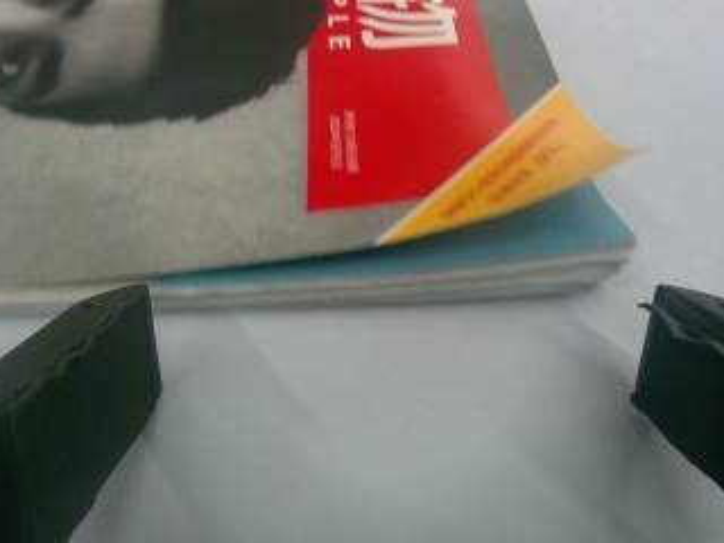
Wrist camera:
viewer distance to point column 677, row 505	0.095 metres
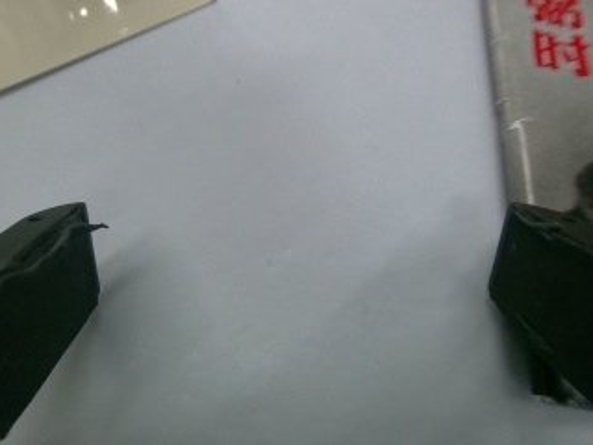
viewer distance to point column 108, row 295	0.097 metres
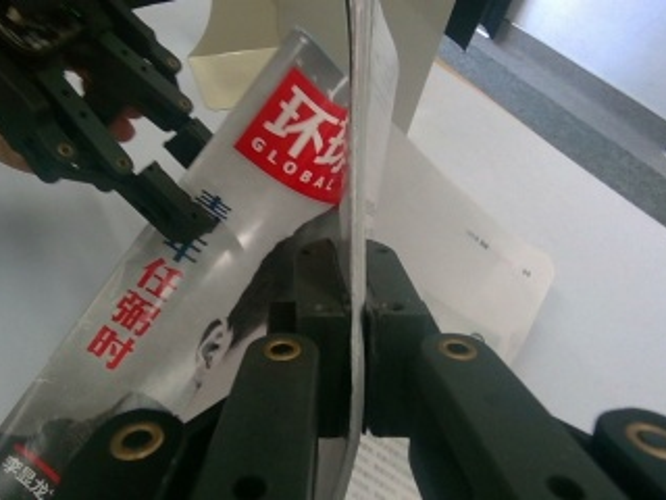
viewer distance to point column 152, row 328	0.205 metres
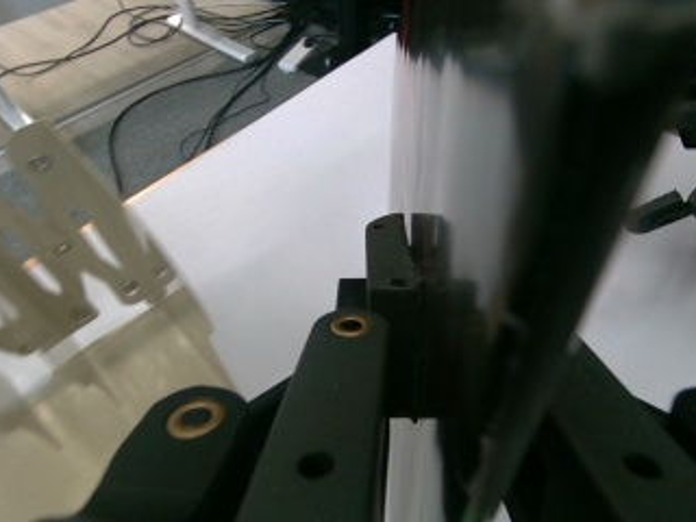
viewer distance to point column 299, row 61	1.855 metres
